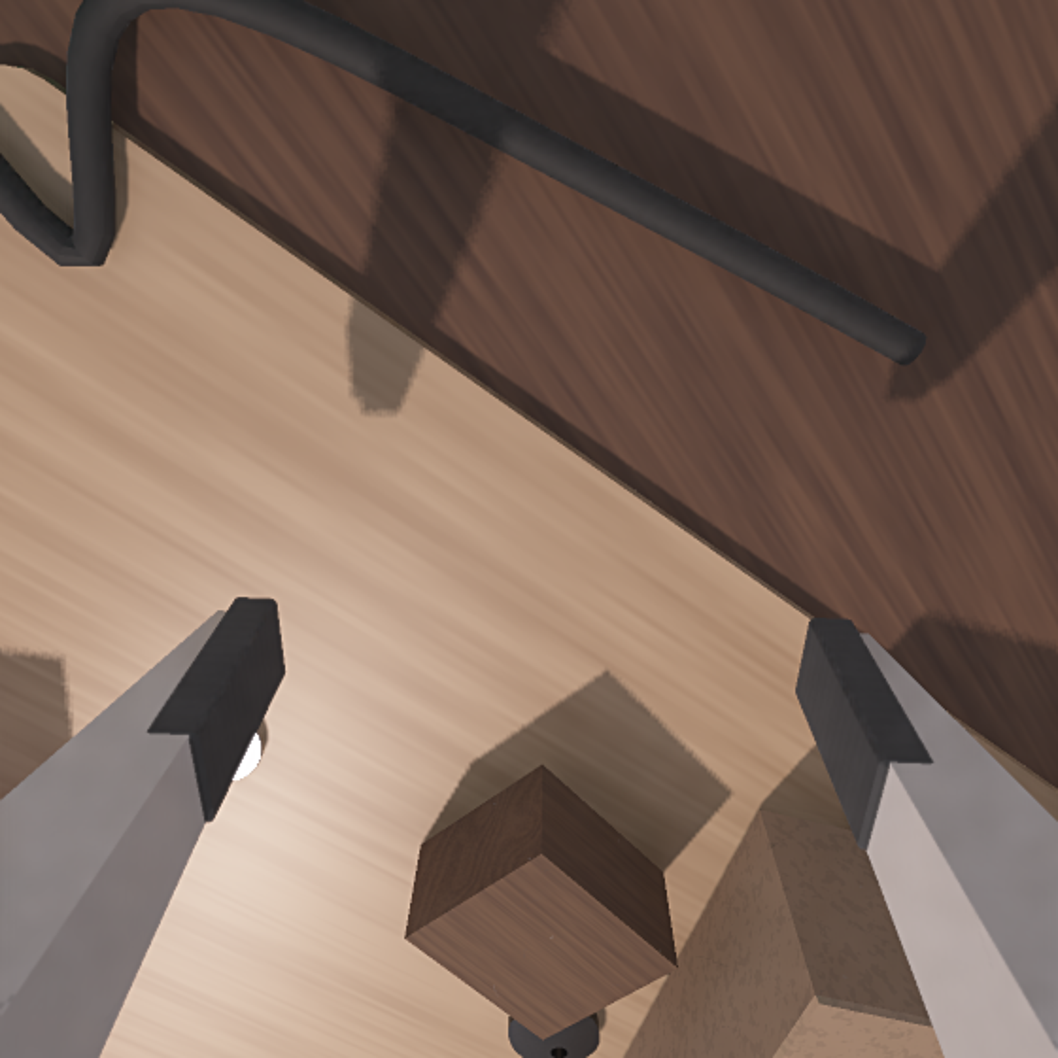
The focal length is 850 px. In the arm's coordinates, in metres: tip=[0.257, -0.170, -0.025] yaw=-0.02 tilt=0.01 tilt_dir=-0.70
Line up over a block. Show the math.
Block: pixel (541, 905)
Spot straight below the gripper: (541, 551)
Error right in the picture ≈ 0.002 m
Error up in the picture ≈ -0.058 m
Picture right, in the arm's axes = (cos(yaw), sin(yaw)) = (cos(-0.02), sin(-0.02)) = (1.000, -0.020)
Picture up, in the arm's axes = (-sin(yaw), cos(yaw)) = (0.020, 1.000)
Move = error right × picture right + error up × picture up = 0.002 × (1.000, -0.020) + (-0.058) × (0.020, 1.000) = (0.001, -0.058) m
Target = tip + move = (0.257, -0.170) + (0.001, -0.058) = (0.258, -0.228) m
Distance to move = √(0.001² + (-0.058)²) = 0.058 m
Lined up before the move (within 0.02 m)? 0.058 ≥ 0.02, so no
